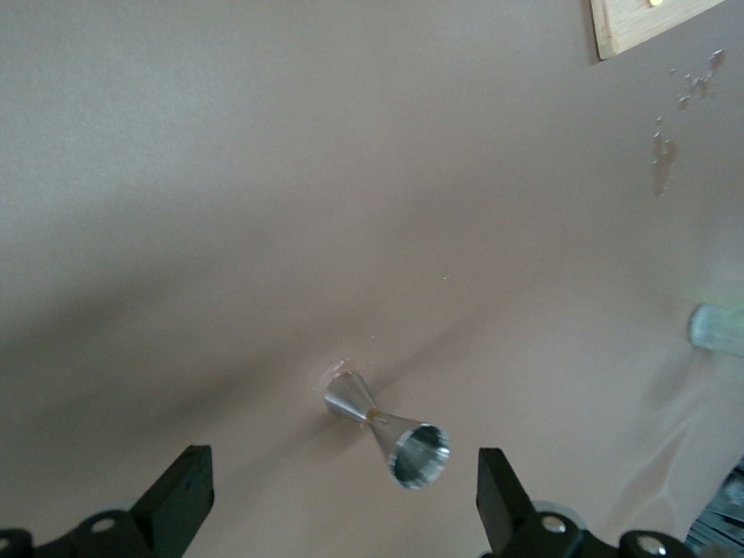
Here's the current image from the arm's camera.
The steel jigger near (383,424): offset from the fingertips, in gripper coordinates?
1.6 centimeters right, 6.5 centimeters down and 18.4 centimeters forward
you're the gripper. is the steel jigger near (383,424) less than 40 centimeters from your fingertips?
yep
